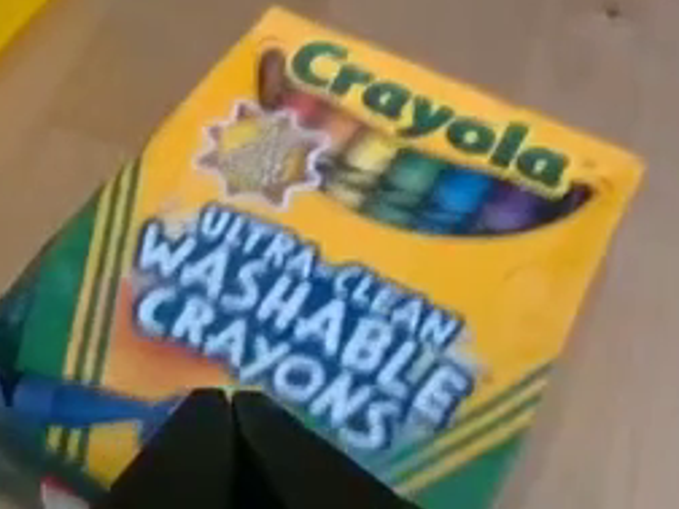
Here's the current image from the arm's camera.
Please tell me whether the surface at [478, 319] or the surface at [648, 6] is farther from the camera.
The surface at [648, 6]
At what distance from the camera does the surface at [602, 49] appear?
0.230 metres
Which is farther from the spot the photo was taken from, the surface at [580, 257] or the surface at [76, 36]?
The surface at [76, 36]
the surface at [260, 402] or the surface at [292, 103] nearer to camera
The surface at [260, 402]
